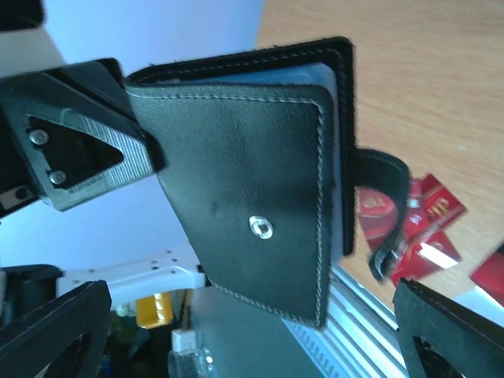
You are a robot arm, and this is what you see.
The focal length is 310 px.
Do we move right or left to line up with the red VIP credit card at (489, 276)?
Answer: Right, no doubt.
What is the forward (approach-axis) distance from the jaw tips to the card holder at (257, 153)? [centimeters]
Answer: It's 2.2 centimeters.
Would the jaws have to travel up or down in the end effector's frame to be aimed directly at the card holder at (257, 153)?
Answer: In the gripper's own frame, pointing straight at the card holder at (257, 153) requires the gripper to move up.
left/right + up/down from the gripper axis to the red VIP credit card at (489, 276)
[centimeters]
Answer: Shift 21.6 centimeters to the right and 12.2 centimeters down.
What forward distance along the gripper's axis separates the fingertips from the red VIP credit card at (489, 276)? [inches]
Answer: Something like 5.8 inches.
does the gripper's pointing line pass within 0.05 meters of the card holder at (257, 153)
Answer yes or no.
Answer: yes
